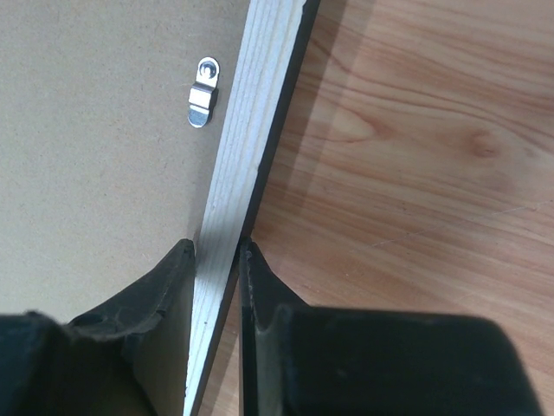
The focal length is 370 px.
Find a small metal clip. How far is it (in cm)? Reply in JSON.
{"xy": [208, 68], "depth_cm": 13.1}
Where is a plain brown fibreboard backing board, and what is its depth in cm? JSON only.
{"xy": [37, 168], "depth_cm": 18.5}
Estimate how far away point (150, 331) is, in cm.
6.2
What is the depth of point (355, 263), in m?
0.142
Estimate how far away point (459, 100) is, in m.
0.109
